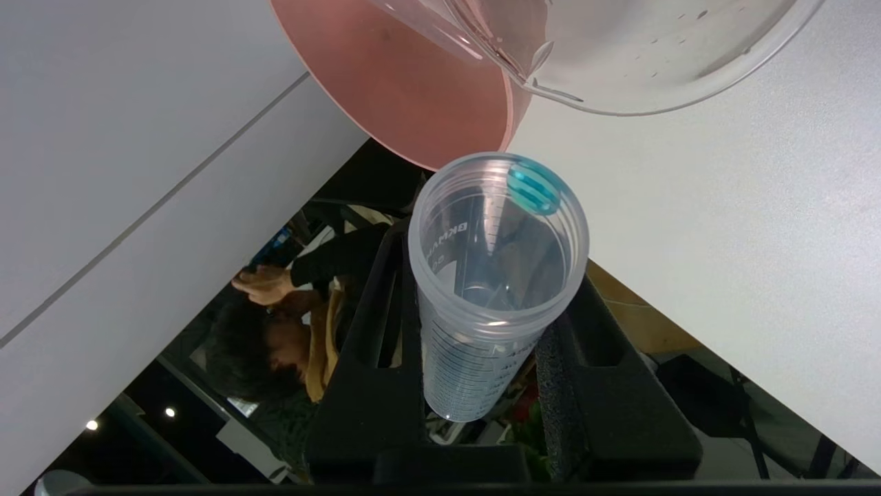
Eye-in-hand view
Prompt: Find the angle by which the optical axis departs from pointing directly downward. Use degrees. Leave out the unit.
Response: 72

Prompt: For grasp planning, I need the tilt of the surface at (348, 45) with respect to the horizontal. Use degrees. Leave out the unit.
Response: 74

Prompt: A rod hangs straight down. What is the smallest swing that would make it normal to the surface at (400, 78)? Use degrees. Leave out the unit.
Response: 70

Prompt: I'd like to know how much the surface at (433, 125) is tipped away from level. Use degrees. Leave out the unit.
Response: 76

